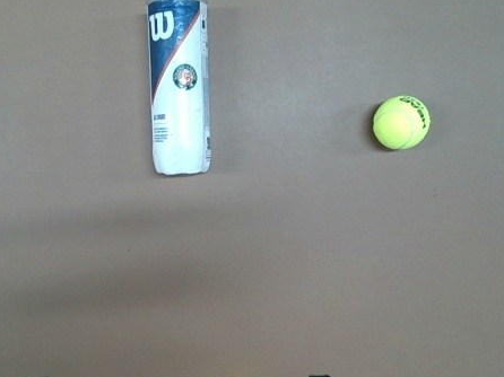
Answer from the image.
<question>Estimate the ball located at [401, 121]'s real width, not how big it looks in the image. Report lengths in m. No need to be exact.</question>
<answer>0.07 metres.</answer>
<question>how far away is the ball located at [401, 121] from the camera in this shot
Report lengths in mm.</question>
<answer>536 millimetres.</answer>
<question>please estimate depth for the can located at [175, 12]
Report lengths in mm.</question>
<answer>500 millimetres.</answer>
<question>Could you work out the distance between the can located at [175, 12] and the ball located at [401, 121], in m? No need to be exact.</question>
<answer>0.30 metres.</answer>
